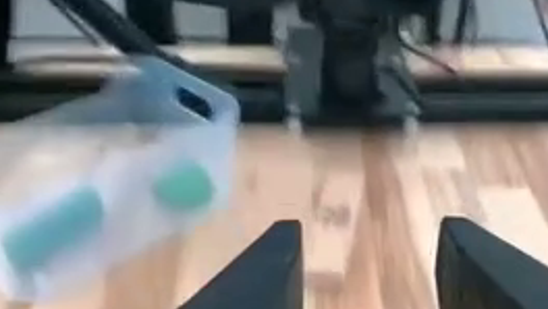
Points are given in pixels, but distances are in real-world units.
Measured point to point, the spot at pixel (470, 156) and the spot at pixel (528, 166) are 4.8 centimetres apart.
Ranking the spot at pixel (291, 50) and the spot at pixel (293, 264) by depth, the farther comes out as the spot at pixel (291, 50).
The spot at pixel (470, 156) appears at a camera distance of 57.0 centimetres.
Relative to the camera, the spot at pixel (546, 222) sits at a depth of 49.2 centimetres.
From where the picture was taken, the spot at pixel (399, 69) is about 64.7 centimetres away.
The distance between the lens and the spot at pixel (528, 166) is 55.6 centimetres.
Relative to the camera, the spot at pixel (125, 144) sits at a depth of 59.1 centimetres.
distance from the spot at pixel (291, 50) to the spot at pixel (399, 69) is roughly 11.8 centimetres
